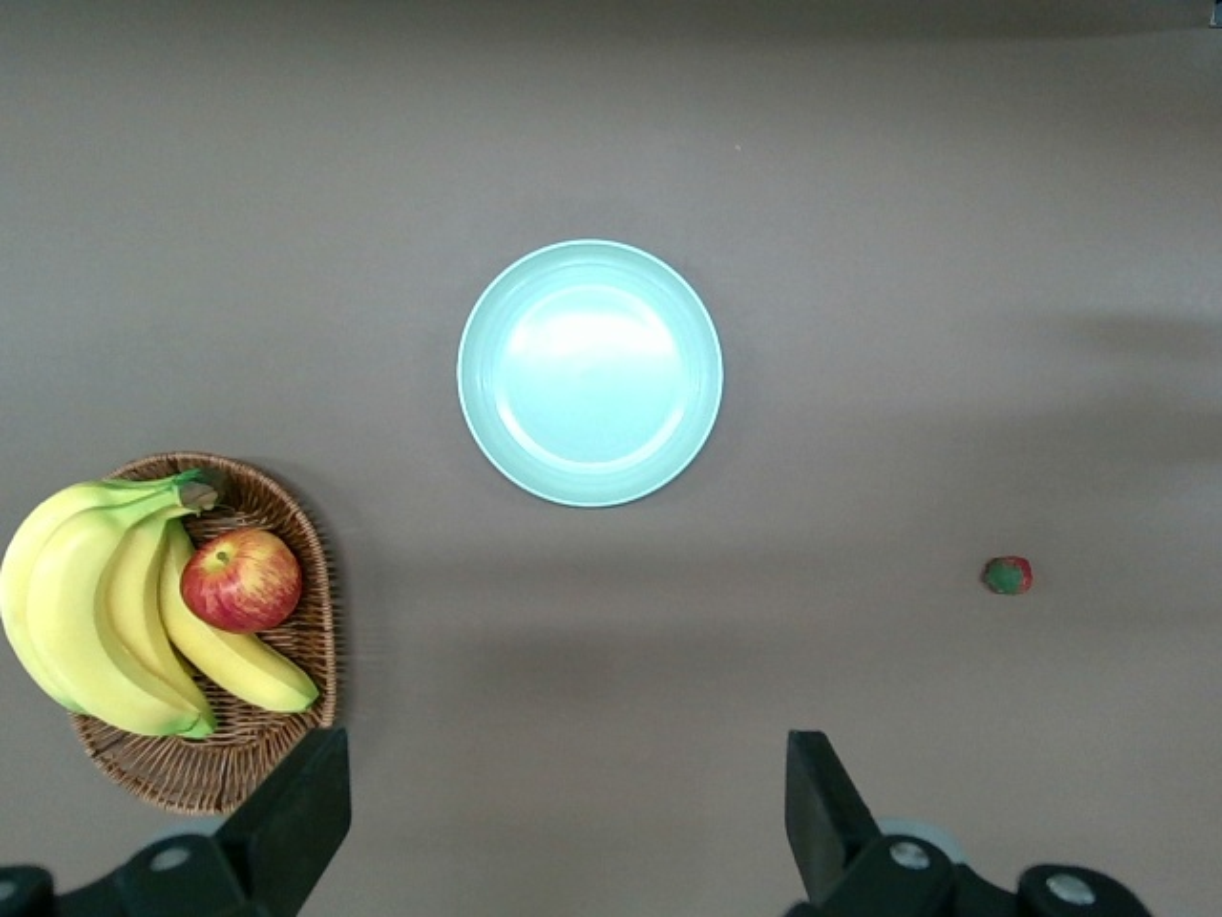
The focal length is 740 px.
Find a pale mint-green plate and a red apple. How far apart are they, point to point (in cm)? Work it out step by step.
Pale mint-green plate: pixel (587, 352), depth ~ 57.0 cm
Red apple: pixel (243, 577), depth ~ 51.6 cm
Gap in the image plane ~ 29.1 cm
Depth gap = 57.0 - 51.6 = 5.4 cm
Straight-line distance = sqrt(gap in the image plane**2 + depth gap**2) = sqrt(29.1**2 + 5.4**2) = 29.6 cm
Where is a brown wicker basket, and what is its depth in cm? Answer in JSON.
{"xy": [180, 774], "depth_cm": 58.0}
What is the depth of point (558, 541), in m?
0.588
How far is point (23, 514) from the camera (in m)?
0.582
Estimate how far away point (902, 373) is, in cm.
58.1
